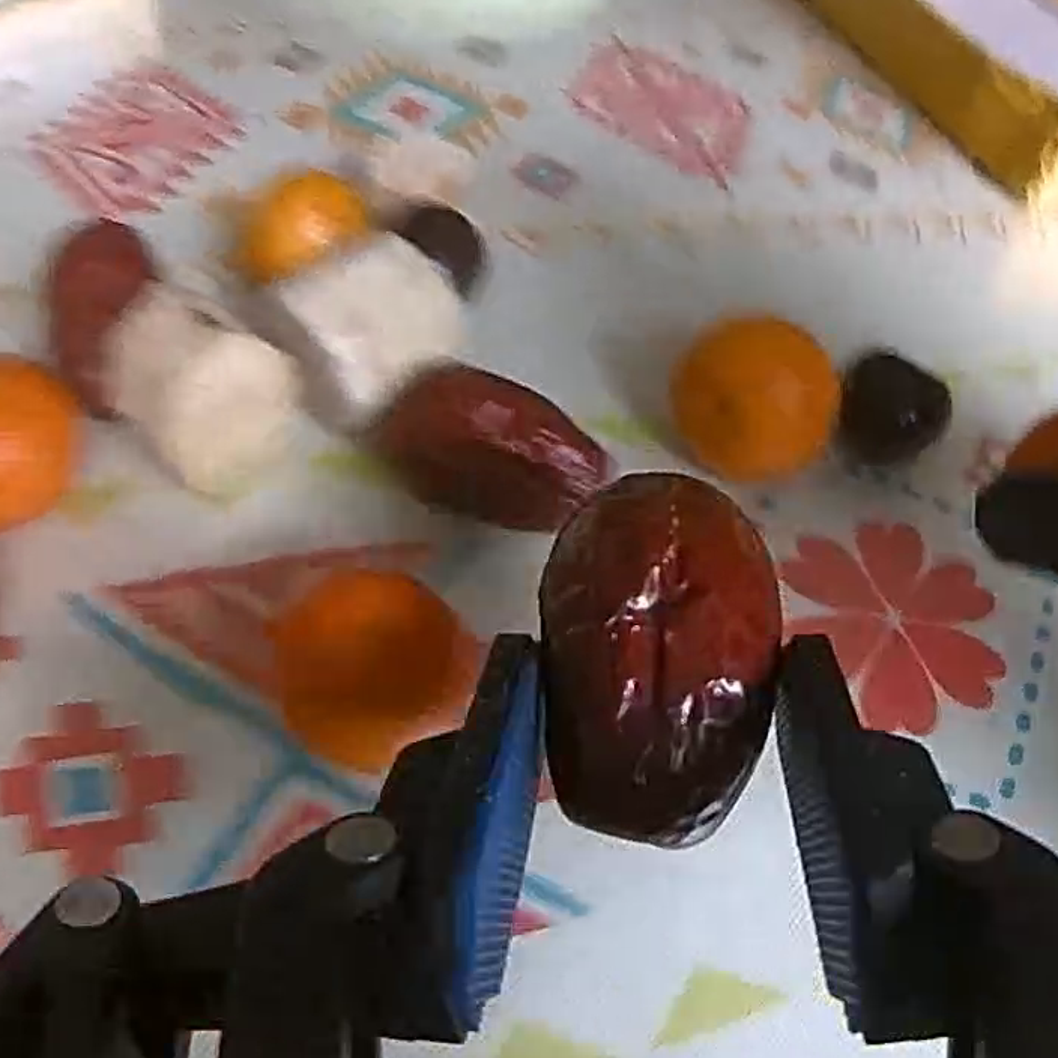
What's the span of the large dark red date @ [663, 652] along its longest direction?
1) 3.5 inches 2) 1.9 inches 3) 1.1 inches 4) 6.2 inches

2

Can the hand, opened 2 inches, get around the large dark red date @ [663, 652]?
1) Yes 2) No

1

